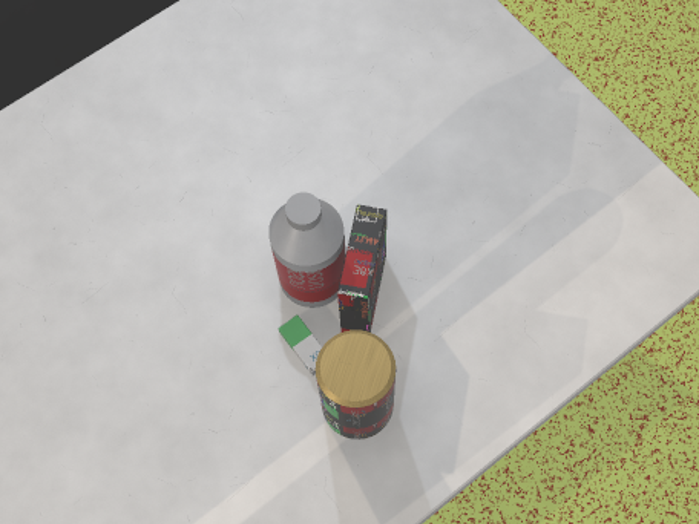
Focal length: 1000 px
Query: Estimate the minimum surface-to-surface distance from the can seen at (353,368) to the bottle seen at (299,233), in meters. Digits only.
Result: 0.07
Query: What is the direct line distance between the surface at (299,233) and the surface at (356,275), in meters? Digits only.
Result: 0.06
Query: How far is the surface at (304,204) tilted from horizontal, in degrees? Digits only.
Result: 0
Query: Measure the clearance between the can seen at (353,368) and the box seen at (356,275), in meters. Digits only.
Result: 0.03
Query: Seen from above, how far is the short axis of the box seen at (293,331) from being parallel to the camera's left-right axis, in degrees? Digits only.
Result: 33
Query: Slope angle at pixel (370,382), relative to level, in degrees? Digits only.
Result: 0
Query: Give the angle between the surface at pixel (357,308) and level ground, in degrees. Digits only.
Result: 90
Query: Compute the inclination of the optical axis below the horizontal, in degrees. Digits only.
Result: 67
